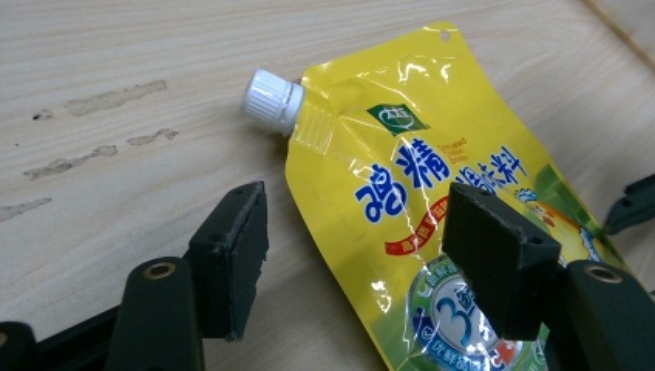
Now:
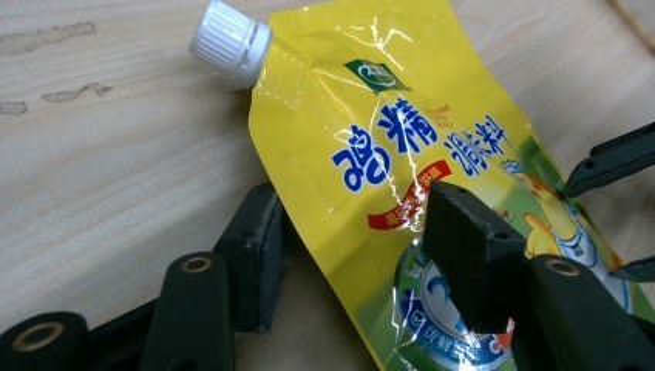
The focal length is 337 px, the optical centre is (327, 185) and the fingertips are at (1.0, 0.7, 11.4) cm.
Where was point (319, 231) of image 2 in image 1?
[341, 256]
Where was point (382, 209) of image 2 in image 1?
[398, 238]
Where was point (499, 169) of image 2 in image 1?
[512, 198]
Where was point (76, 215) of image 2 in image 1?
[152, 235]
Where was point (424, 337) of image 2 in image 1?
[432, 350]
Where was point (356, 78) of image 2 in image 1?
[377, 122]
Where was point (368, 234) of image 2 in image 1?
[386, 259]
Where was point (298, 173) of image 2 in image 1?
[325, 209]
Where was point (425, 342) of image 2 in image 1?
[433, 354]
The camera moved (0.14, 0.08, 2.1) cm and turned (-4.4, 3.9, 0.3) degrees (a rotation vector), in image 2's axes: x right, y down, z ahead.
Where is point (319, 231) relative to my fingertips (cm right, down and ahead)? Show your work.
Same point in image 1: (341, 256)
Lens distortion: small
With the camera's turn undone = (341, 256) rotated by (4.4, -3.9, -0.3) degrees = (318, 229)
Parallax in y = 229 - 231 = -2 px, too small to triangulate
Estimated depth ≈ 9.5 cm
Right of the camera = (x - centre x) · depth / focal length = (319 - 327) · 9.5 / 337 = -0.2 cm
Down from the camera = (y - centre y) · depth / focal length = (231 - 185) · 9.5 / 337 = 1.3 cm
Offset = (right, down, depth) - fingertips = (-0.2, 1.3, 9.5) - (1.0, 0.7, 11.4) = (-1.2, 0.6, -1.9) cm
Would the fingertips close on that exact spot? yes
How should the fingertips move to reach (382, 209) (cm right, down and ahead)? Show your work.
Same point in image 1: (398, 238)
Lens distortion: small
With the camera's turn undone = (398, 238) rotated by (4.4, -3.9, -0.3) degrees = (374, 211)
Parallax in x = 374 - 382 = -8 px, too small to triangulate
Estimated depth ≈ 11.1 cm
Right of the camera = (x - centre x) · depth / focal length = (382 - 327) · 11.1 / 337 = 1.8 cm
Down from the camera = (y - centre y) · depth / focal length = (209 - 185) · 11.1 / 337 = 0.8 cm
Offset = (right, down, depth) - fingertips = (1.8, 0.8, 11.1) - (1.0, 0.7, 11.4) = (0.8, 0.1, -0.3) cm
Would the fingertips close on that exact spot? yes
